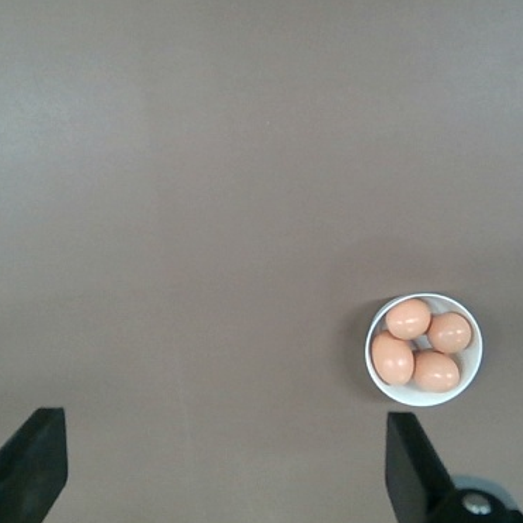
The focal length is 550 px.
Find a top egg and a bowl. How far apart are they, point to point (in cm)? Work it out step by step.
Top egg: pixel (409, 317), depth ~ 54.5 cm
Bowl: pixel (409, 395), depth ~ 55.6 cm
Offset in the image plane ~ 8.2 cm
Depth offset = 55.6 - 54.5 = 1.1 cm
Straight-line distance = sqrt(offset in the image plane**2 + depth offset**2) = sqrt(8.2**2 + 1.1**2) = 8.3 cm
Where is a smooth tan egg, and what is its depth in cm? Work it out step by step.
Position in the image: (391, 353)
Edges: (392, 336), (392, 384)
Span in the image = 384 - 336 = 48 px
True span ~ 4.8 cm
Depth = focal length * true span / span in the image = 550 * 4.8 / 48 = 55.0 cm
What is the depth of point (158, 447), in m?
0.61
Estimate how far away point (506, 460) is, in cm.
60.9
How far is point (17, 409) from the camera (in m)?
0.61
